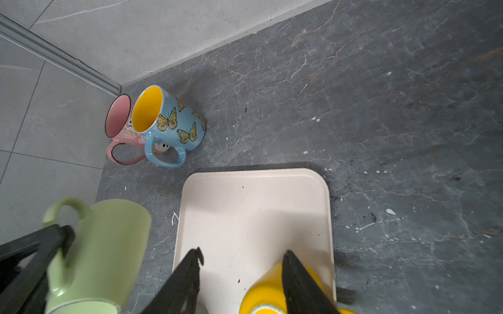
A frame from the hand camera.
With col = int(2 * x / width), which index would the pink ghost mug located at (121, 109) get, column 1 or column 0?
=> column 0
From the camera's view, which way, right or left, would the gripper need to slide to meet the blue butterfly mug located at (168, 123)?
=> left
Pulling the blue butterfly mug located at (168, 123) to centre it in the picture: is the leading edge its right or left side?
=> right
